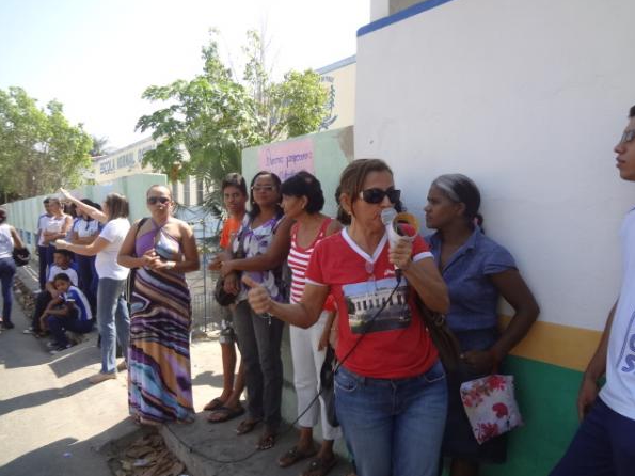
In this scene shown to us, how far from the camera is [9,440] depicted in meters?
3.90

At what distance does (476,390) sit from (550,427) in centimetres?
42

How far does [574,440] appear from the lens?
1765mm

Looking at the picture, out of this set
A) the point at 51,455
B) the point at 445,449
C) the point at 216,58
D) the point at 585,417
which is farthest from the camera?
the point at 216,58

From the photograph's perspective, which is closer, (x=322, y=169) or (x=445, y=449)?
(x=445, y=449)

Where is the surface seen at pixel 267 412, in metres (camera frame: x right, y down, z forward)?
(-0.36, 1.24, 3.35)

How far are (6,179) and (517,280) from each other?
2770 cm

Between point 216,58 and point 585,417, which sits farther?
point 216,58

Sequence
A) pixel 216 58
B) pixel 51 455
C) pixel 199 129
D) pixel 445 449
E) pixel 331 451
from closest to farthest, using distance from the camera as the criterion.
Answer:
1. pixel 445 449
2. pixel 331 451
3. pixel 51 455
4. pixel 199 129
5. pixel 216 58

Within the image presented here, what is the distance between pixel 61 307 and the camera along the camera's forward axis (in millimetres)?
6518

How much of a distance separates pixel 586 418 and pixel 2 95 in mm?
26646

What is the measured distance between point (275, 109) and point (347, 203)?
20.5 feet

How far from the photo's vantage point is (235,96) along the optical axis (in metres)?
6.75

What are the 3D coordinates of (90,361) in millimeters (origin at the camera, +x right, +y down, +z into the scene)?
(-2750, 1491, 5710)

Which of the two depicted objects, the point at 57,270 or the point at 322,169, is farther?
the point at 57,270

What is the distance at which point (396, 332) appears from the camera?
6.10ft

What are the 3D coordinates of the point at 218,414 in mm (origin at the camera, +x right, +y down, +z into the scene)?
(-805, 1432, 3827)

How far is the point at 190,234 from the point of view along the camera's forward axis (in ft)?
12.7

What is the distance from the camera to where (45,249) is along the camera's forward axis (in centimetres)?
849

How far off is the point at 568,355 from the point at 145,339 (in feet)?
9.68

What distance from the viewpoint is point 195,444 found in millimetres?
3507

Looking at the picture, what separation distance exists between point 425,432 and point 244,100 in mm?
5967

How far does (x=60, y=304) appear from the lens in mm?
6541
